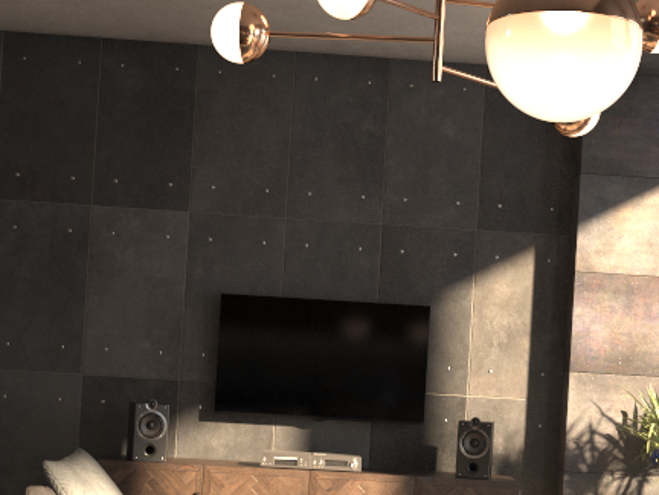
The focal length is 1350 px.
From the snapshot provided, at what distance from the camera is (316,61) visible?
8.36 metres

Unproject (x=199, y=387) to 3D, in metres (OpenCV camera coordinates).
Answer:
(-0.79, 0.85, 8.18)

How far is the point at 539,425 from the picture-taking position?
8.16 metres

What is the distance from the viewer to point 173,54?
8.36m

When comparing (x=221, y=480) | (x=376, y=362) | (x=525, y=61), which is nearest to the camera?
(x=525, y=61)

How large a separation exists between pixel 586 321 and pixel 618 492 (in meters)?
1.05

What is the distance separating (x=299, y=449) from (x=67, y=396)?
143 cm

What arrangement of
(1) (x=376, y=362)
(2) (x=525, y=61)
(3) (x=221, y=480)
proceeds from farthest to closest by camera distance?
(1) (x=376, y=362), (3) (x=221, y=480), (2) (x=525, y=61)

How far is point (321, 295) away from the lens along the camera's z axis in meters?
8.23

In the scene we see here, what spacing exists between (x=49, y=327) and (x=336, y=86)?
2268 millimetres

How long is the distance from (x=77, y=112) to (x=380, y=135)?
1.84m

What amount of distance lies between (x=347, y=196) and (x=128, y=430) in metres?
1.92

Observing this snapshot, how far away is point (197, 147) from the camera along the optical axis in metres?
8.31

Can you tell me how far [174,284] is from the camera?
8.23m

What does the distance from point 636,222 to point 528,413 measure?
4.36 ft

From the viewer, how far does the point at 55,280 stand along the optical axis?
8226 mm

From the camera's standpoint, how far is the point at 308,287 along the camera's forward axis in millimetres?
8237

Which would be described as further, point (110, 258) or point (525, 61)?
point (110, 258)

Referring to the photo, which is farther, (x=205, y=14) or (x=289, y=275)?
(x=289, y=275)

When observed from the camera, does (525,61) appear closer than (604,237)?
Yes

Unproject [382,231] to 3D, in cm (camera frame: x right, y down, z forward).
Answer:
(32, -9, 827)

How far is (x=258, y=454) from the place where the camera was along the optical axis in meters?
8.13

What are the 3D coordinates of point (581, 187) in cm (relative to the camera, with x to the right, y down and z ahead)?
(152, -36, 811)
